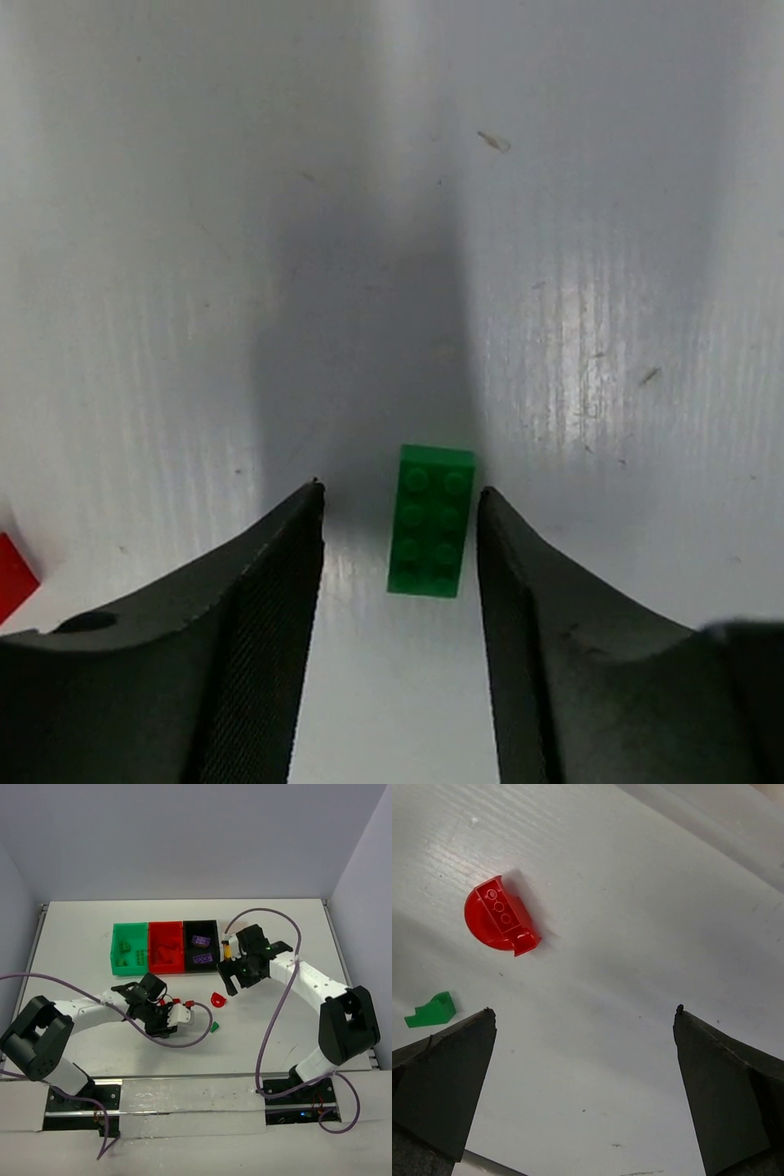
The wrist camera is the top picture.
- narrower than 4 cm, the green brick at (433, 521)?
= Yes.
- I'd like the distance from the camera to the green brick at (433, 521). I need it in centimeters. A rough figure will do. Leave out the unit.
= 15
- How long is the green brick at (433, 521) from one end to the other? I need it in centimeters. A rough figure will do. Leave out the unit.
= 3
